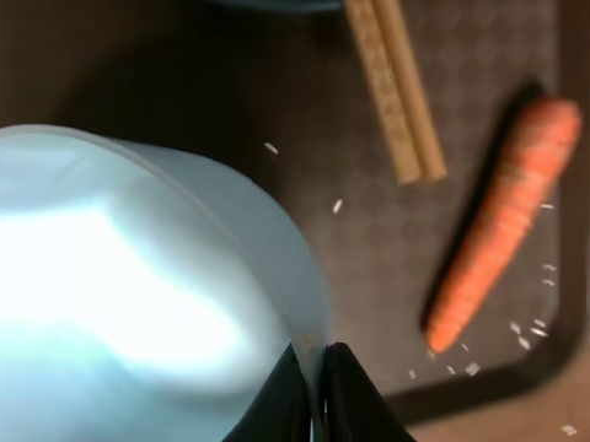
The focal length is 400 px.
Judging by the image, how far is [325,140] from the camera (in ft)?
0.576

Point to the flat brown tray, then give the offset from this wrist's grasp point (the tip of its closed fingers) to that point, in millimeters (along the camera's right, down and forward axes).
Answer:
(409, 283), offset (53, -3, 99)

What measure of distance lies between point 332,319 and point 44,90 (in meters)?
0.153

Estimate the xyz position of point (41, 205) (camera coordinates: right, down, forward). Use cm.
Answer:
(-7.8, -0.5, 12.6)

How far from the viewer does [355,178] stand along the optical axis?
18.1 cm

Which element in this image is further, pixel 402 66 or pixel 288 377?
pixel 402 66

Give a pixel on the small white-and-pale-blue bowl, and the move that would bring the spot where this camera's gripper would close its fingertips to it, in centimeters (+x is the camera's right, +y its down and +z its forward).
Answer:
[103,283], offset (-6.9, -1.2, 4.5)

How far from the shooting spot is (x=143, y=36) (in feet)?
0.516

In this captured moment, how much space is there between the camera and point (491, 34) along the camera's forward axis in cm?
18.0

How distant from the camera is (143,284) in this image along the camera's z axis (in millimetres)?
139

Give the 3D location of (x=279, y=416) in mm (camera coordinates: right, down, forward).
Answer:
(-2, 31, 64)

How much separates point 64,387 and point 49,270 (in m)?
0.039

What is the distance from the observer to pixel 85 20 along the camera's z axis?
0.153 metres

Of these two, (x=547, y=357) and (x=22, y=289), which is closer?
(x=22, y=289)

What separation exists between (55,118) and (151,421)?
4.66 inches

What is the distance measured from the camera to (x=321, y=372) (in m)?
0.084

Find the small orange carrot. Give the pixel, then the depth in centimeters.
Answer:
(507, 214), 17.2 centimeters

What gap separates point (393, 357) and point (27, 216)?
0.550ft

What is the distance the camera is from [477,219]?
0.598 ft

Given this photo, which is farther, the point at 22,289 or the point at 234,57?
the point at 234,57
